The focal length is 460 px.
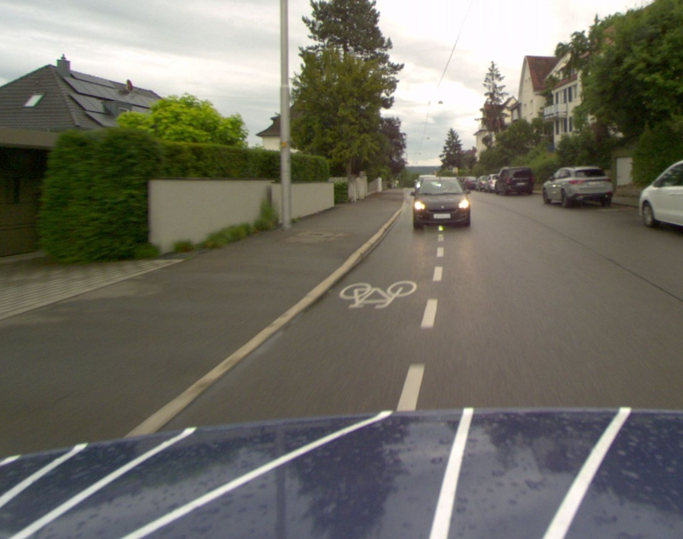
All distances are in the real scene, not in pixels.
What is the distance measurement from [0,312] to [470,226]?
32.8ft

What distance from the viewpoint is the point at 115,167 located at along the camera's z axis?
30.1ft

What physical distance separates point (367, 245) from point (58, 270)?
5.36 metres

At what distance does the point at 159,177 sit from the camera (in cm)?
999

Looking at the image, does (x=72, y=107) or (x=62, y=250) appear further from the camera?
(x=72, y=107)

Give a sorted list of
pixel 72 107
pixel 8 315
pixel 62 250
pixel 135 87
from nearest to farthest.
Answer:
pixel 8 315 → pixel 62 250 → pixel 72 107 → pixel 135 87

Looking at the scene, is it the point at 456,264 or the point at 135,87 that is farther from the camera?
the point at 135,87

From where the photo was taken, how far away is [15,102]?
3366 centimetres

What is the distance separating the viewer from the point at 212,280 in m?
7.96

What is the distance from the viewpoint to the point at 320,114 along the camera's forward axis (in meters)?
32.9

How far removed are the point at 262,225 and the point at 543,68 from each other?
49862mm

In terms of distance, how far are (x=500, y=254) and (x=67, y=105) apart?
3202cm

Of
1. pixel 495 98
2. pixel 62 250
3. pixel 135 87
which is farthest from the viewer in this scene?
pixel 495 98

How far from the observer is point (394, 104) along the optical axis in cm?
3863

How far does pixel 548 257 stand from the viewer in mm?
8025

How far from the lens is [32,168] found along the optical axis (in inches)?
469

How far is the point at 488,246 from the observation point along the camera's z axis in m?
9.68

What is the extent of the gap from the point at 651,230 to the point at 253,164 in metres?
11.0

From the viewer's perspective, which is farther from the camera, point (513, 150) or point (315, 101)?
point (513, 150)

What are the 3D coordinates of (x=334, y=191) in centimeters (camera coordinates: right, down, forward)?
(-18, -350, 2138)

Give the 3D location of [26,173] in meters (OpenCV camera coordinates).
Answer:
(-6.39, -2.20, 11.82)

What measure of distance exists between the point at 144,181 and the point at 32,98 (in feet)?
97.3

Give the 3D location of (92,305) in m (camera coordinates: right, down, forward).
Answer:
(-2.84, 0.34, 6.84)
